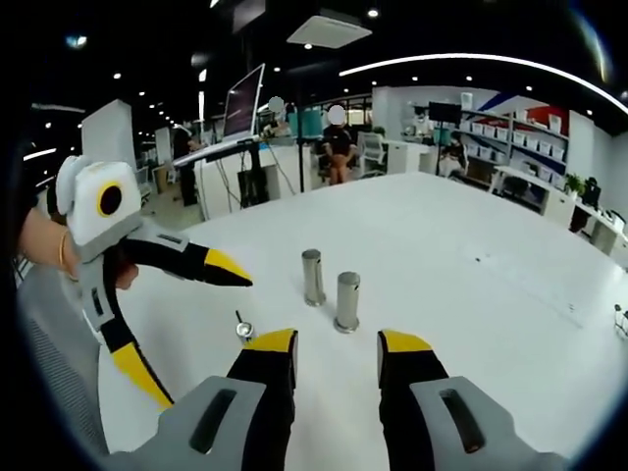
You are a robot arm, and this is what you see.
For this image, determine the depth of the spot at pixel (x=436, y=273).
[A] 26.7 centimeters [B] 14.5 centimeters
[A]
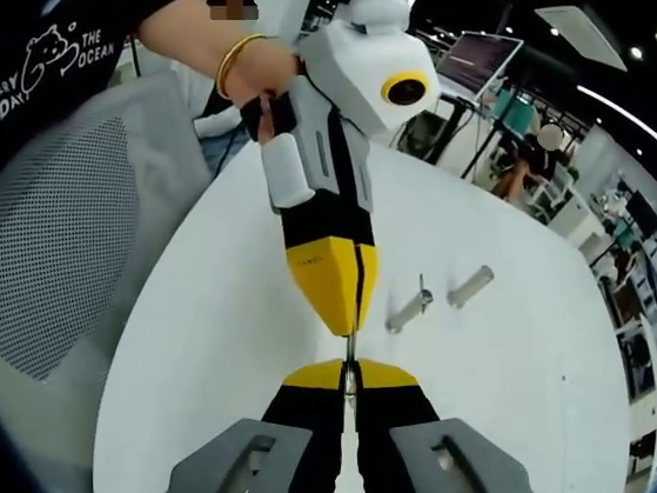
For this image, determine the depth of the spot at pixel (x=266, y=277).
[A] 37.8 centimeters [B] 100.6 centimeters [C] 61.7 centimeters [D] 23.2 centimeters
[D]
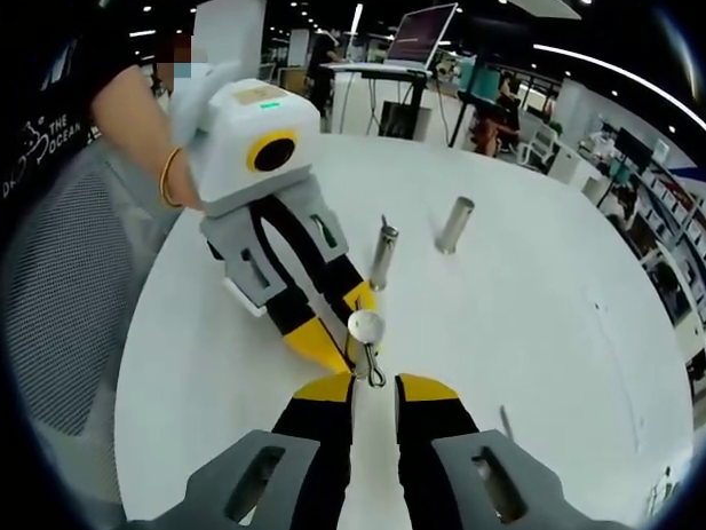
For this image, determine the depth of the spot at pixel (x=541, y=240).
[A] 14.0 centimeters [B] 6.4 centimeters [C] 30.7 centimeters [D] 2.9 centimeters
[C]
